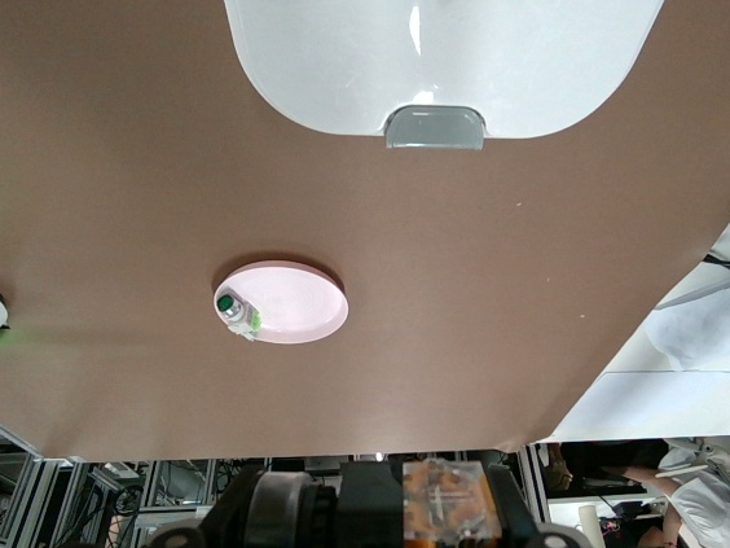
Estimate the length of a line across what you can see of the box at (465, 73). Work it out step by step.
True size: about 22.7 cm
Endpoints: (246, 73), (627, 73)
Size in the image = 627 - 246 = 381 px
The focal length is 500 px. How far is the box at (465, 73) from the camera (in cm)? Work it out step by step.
Depth = focal length * true size / size in the image = 500 * 22.7 / 381 = 29.8 cm
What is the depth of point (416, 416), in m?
1.11
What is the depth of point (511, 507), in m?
0.13
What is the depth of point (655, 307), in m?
0.81
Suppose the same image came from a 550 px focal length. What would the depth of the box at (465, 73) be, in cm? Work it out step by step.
Depth = focal length * true size / size in the image = 550 * 22.7 / 381 = 32.8 cm
